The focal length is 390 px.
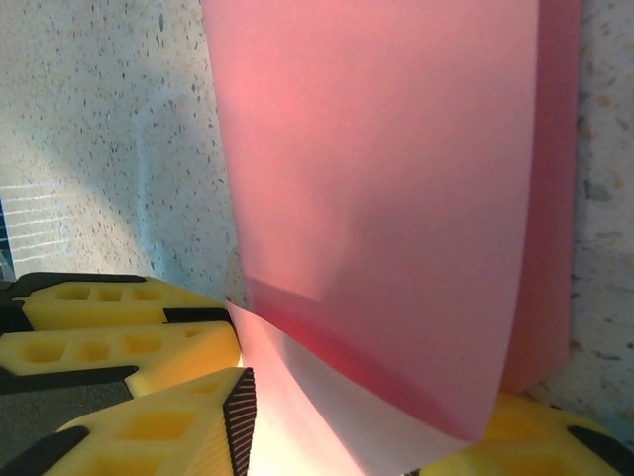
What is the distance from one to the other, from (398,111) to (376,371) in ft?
0.194

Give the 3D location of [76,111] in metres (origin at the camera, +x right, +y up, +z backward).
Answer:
(-0.136, 0.073, -0.216)

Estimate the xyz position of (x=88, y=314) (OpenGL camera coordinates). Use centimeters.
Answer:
(-7.2, -2.3, -12.1)

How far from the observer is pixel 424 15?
0.068 meters

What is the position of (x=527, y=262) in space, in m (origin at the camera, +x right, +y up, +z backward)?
(0.036, -0.003, -0.066)

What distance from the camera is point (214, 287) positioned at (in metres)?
0.151

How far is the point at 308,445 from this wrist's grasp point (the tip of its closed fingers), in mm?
34

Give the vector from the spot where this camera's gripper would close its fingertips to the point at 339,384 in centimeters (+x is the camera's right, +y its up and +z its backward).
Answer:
(0.4, -0.1, -0.5)

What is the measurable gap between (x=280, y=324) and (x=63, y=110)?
0.209 meters

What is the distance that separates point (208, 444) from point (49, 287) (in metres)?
0.102

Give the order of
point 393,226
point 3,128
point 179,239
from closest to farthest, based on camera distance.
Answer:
point 393,226 → point 179,239 → point 3,128

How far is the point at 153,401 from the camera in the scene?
0.072 meters

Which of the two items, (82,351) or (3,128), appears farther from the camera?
(3,128)

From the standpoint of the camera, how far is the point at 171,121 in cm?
14.7

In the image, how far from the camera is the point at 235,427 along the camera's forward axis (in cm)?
7.7

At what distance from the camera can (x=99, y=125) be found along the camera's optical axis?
0.198m

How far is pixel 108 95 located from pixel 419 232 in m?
0.173

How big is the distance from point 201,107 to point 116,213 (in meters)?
0.105

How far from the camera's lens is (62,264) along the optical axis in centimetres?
31.0

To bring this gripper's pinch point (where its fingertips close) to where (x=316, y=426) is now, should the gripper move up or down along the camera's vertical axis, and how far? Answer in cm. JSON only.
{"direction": "down", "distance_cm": 1.8}

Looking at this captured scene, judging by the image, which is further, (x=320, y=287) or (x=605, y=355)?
(x=320, y=287)

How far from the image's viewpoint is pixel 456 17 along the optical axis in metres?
0.064

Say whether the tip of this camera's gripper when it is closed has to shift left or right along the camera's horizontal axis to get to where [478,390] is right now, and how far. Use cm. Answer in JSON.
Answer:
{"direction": "right", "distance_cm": 2.9}

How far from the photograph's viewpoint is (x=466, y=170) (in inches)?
2.68

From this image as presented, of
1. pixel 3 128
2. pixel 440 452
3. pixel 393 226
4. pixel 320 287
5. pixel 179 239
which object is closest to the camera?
pixel 440 452

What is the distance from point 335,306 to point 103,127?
165mm

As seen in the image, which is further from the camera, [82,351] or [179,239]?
[179,239]
